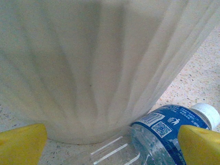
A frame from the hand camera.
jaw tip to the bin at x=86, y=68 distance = 2.2 inches.
